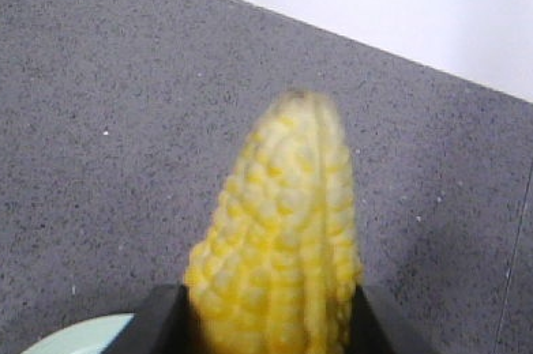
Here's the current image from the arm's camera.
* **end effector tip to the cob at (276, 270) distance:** 23 millimeters
